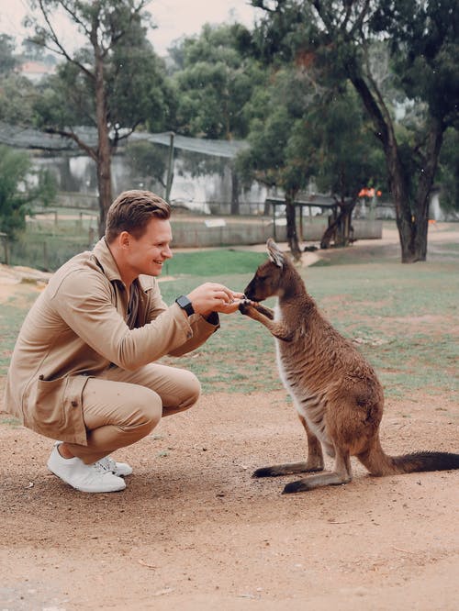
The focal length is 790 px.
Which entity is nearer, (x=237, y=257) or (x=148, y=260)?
(x=148, y=260)

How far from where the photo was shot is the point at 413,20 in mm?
18750

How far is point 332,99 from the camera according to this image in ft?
65.7

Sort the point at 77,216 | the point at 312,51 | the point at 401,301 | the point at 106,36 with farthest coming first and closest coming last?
the point at 77,216 → the point at 106,36 → the point at 312,51 → the point at 401,301

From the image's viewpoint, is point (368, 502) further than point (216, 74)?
No

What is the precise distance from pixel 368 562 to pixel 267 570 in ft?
1.16

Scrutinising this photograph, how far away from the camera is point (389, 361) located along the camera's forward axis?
766 centimetres

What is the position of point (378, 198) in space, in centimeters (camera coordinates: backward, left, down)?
(-4078, -769, -551)

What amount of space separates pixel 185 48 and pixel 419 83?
91.2ft

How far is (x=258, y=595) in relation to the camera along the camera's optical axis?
8.31 feet

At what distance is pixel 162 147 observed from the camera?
1438 inches

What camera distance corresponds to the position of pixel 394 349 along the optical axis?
27.0ft

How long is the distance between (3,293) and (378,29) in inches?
462

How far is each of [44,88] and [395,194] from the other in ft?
65.0

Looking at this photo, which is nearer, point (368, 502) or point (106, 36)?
point (368, 502)

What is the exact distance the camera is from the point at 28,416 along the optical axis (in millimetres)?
3666

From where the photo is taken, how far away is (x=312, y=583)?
2.62m

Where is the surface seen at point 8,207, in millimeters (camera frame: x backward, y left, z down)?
(-22828, 6369, -2821)

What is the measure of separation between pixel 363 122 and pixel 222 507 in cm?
2089

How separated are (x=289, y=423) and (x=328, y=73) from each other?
15143 mm

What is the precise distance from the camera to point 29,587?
265 cm

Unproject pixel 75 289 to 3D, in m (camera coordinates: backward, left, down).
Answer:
(-3.43, 0.67, -0.07)

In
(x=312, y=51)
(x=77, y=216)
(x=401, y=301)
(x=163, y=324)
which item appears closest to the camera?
(x=163, y=324)
